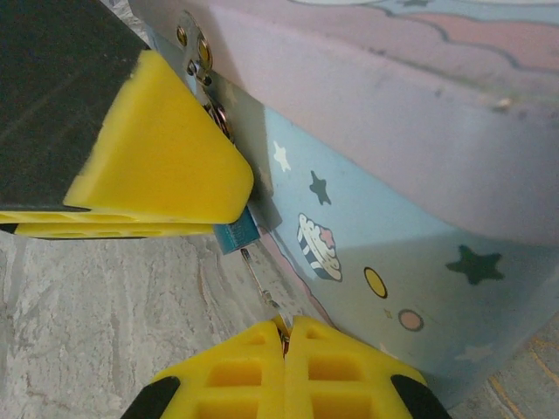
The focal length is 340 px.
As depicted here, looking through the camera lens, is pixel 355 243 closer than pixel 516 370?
Yes

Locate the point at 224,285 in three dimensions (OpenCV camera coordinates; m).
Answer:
(-0.029, 0.039, 0.177)

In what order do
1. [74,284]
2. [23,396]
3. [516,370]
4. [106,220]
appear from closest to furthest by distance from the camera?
[106,220], [516,370], [23,396], [74,284]

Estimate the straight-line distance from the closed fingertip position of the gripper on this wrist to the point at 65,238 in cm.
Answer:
7.9

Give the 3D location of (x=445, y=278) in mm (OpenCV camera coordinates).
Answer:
(24, 10, 49)

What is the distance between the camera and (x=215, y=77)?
82 mm

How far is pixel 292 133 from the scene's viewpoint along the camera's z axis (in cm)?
6.4

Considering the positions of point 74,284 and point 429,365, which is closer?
point 429,365

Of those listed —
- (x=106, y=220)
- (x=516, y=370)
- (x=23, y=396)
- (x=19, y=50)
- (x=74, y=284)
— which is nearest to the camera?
(x=19, y=50)

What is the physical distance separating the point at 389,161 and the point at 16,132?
64 mm

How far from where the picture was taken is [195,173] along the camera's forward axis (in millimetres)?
77

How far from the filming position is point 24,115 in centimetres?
6.1

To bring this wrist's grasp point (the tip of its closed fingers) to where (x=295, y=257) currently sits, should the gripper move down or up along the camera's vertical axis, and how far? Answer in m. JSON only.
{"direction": "up", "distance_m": 0.022}

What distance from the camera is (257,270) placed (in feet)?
0.572

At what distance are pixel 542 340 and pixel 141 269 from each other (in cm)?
19.6

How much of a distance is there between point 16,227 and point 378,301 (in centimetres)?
9.4

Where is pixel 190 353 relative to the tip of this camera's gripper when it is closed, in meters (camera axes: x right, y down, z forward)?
(-0.044, 0.034, 0.070)

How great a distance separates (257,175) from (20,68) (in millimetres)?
54

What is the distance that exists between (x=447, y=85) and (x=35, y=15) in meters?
0.070

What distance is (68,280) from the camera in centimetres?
22.5

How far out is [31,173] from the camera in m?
0.061

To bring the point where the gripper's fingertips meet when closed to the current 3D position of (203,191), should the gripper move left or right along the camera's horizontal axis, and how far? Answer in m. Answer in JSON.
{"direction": "left", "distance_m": 0.019}

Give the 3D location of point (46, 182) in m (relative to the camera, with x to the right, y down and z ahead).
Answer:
(-0.043, -0.005, 0.062)

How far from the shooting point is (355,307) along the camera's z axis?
7.5 centimetres

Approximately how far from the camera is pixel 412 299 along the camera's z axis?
0.056 metres

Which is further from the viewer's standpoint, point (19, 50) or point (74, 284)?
point (74, 284)

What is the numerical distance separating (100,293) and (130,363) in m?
0.055
